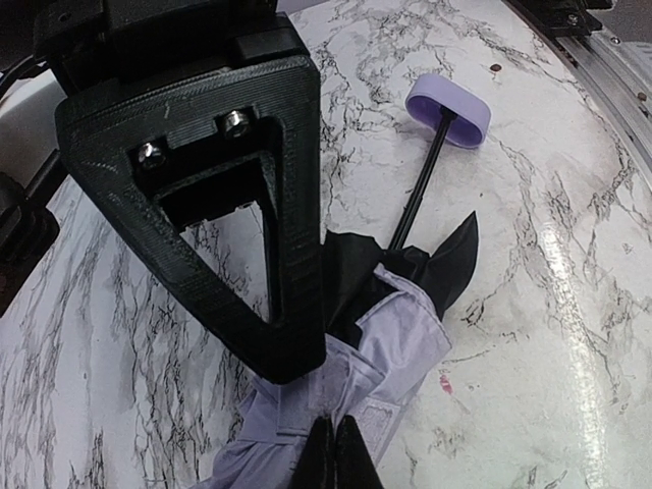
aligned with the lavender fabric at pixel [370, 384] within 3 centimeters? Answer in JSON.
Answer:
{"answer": true}
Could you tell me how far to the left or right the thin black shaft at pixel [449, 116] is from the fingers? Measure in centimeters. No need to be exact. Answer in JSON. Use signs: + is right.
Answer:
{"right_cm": 7}
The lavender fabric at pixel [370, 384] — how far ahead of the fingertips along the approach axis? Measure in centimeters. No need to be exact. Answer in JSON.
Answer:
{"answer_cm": 1}
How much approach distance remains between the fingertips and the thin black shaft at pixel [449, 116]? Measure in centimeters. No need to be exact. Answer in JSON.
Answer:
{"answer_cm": 14}
